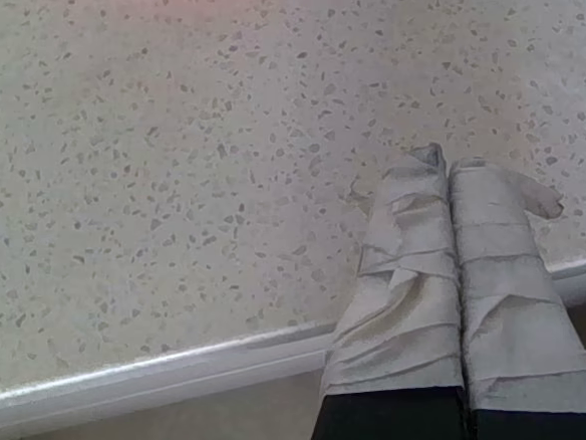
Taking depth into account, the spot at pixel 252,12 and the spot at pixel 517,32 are 4.6 in apart.
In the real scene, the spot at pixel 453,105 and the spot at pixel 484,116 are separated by 0.5 in, point to point.
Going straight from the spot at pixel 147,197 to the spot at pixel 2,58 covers 3.8 in.
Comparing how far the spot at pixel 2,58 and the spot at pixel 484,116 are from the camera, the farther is the spot at pixel 2,58.
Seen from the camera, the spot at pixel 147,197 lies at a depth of 11.1 in.
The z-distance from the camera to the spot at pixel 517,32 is 10.6 in.
